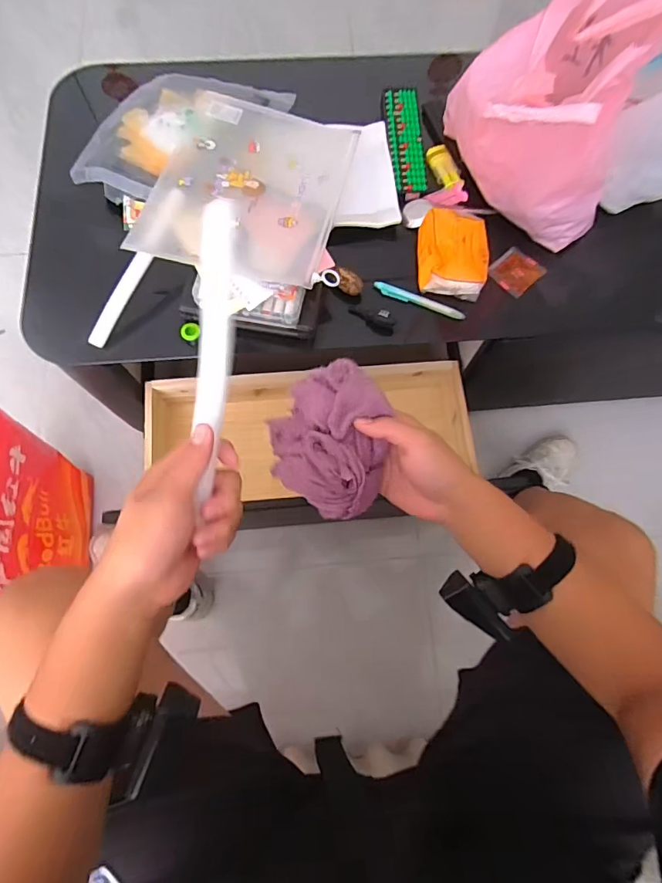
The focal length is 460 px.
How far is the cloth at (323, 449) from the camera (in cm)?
41.2
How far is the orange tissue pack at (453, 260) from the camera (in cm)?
67.6
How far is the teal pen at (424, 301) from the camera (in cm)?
68.1
